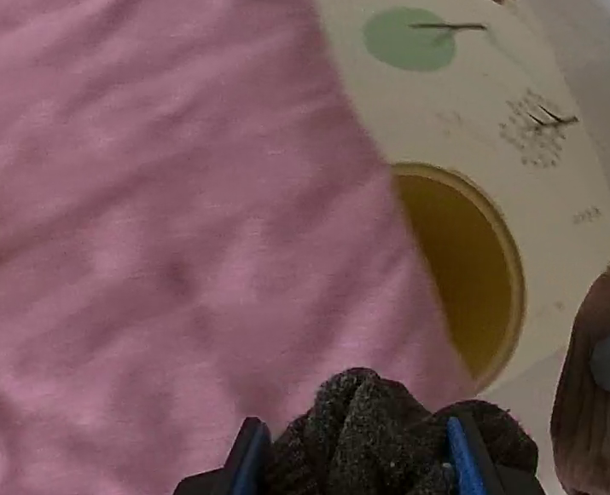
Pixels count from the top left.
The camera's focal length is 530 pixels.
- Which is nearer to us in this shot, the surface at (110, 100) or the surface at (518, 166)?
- the surface at (110, 100)
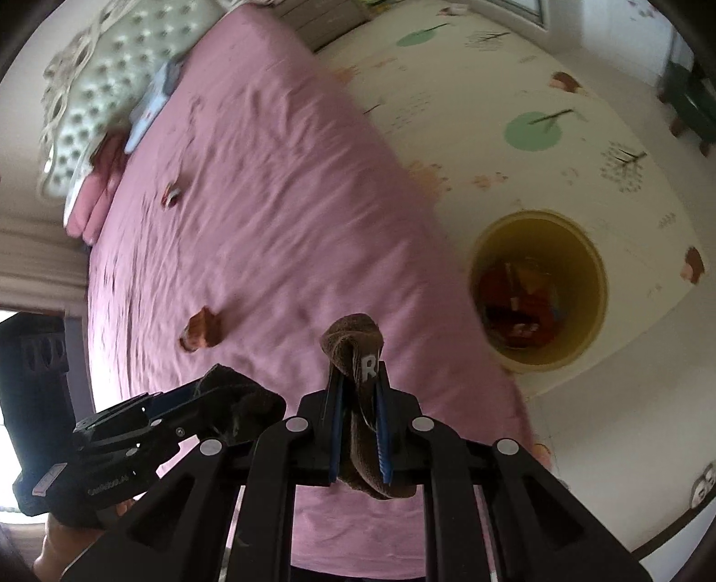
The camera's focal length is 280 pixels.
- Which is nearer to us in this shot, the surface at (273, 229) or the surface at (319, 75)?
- the surface at (273, 229)
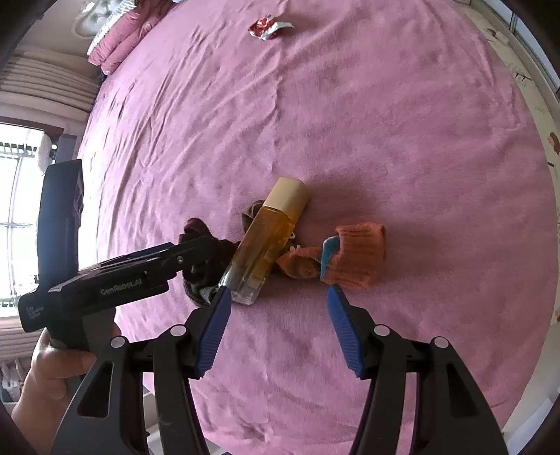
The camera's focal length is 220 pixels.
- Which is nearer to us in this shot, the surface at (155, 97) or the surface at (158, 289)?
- the surface at (158, 289)
